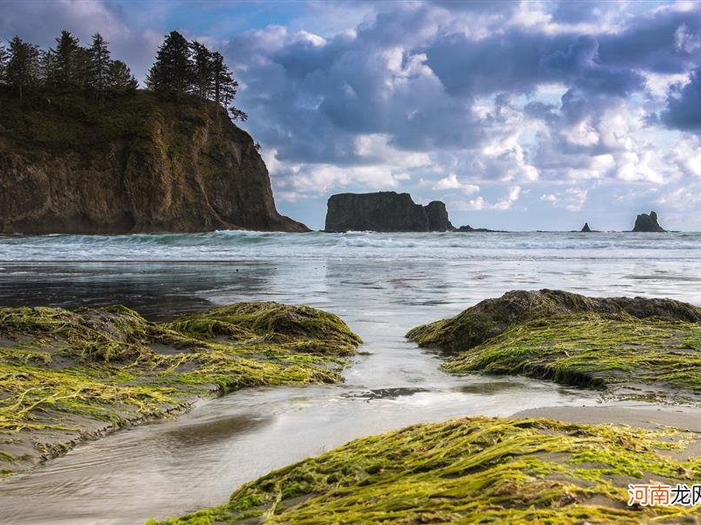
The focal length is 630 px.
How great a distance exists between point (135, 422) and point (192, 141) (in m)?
55.7

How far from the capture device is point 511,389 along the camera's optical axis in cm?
506

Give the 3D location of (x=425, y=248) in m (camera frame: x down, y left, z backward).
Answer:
(-0.78, -4.06, -34.61)

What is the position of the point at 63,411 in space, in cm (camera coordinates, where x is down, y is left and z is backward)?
(98, 187, -407)

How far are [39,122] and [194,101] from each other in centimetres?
1486

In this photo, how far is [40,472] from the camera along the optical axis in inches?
127

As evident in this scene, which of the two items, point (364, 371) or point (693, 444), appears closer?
point (693, 444)

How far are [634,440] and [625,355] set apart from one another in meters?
2.96

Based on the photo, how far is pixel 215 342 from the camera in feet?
22.5

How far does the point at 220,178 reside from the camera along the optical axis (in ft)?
191

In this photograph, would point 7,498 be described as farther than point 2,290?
No

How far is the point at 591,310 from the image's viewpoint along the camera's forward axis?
8168mm

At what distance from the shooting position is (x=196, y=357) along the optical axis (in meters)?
5.83

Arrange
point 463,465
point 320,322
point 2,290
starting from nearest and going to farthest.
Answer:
point 463,465, point 320,322, point 2,290

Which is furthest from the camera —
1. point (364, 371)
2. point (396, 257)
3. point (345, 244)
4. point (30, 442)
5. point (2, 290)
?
point (345, 244)

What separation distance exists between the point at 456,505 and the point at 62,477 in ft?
6.81

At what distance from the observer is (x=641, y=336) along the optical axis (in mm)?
6338

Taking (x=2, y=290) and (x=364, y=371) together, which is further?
(x=2, y=290)

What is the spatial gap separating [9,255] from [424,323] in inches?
907

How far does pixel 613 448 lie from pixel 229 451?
2.01m

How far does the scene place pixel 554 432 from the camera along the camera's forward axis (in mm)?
2904

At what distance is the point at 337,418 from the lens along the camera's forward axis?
166 inches

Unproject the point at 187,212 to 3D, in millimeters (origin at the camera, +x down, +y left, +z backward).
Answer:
(-4246, 13709, -52929)
